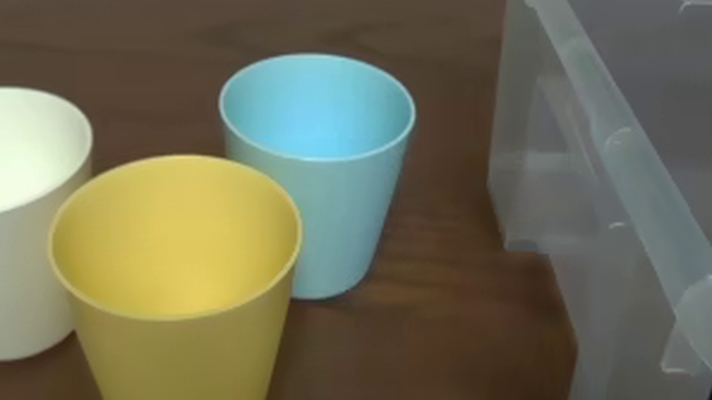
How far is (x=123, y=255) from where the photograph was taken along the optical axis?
267mm

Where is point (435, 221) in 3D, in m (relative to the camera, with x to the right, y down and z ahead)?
(0.038, 0.010, 0.384)

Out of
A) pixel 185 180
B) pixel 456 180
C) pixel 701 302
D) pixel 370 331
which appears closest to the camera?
pixel 701 302

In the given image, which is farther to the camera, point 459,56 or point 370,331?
point 459,56

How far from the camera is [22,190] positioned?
308 mm

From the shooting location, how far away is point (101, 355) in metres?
0.232

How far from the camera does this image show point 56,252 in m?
0.225

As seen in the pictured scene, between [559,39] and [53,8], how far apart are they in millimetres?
401

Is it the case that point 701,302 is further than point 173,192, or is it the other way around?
point 173,192

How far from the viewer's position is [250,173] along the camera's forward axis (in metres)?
0.261

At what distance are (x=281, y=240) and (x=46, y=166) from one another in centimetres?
11.0

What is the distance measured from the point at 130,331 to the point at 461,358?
14.9 centimetres

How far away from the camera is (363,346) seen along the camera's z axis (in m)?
0.319

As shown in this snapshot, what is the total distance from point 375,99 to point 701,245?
0.172 metres

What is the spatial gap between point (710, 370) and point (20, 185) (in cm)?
25.6

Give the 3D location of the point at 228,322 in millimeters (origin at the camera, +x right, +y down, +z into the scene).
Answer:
(-37, 35, 223)

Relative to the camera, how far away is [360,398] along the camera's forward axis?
29.9cm

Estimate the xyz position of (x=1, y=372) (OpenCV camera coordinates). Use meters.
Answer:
(-0.135, 0.066, 0.293)

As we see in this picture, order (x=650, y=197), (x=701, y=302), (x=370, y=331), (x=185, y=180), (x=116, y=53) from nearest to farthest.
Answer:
(x=701, y=302)
(x=650, y=197)
(x=185, y=180)
(x=370, y=331)
(x=116, y=53)

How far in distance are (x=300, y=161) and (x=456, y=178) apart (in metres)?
0.158

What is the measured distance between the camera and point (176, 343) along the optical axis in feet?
0.725

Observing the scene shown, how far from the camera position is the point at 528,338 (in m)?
0.331

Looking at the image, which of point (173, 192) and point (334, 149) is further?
point (334, 149)
